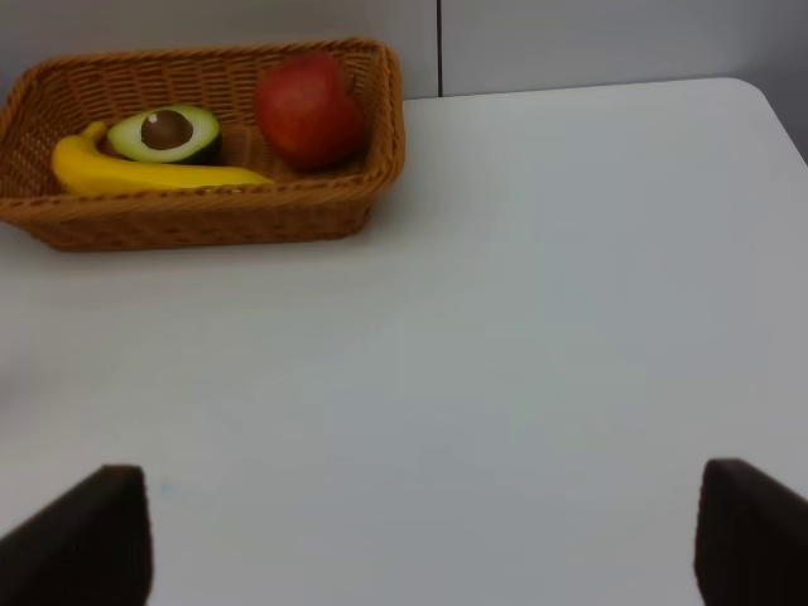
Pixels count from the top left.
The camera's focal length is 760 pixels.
Prompt: How much do the fingers need to go left or right to get in line with the tan basket at x=191, y=215?
Response: 14.1 centimetres left.

Prompt: Robot self-check: advance 86 centimetres in gripper direction; still short of the tan basket at x=191, y=215?
Response: No.

